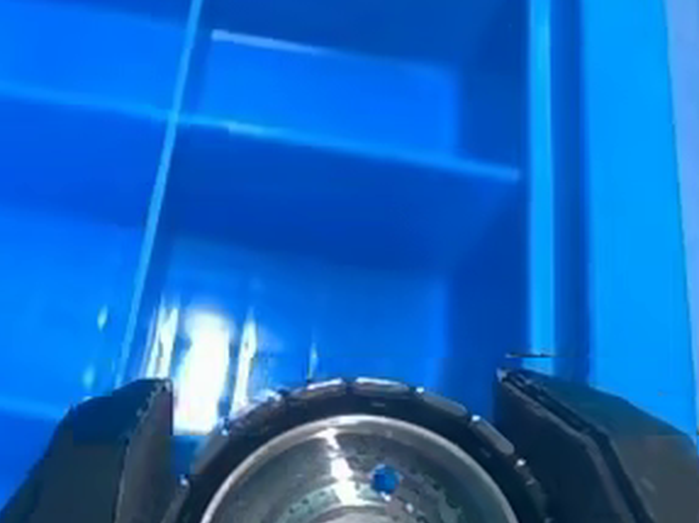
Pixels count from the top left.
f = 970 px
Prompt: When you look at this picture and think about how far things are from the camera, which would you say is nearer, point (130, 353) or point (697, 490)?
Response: point (697, 490)

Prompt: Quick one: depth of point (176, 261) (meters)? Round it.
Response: 0.17 m

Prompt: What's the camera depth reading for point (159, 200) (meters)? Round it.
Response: 0.14 m

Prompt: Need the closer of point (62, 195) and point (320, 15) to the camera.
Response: point (62, 195)

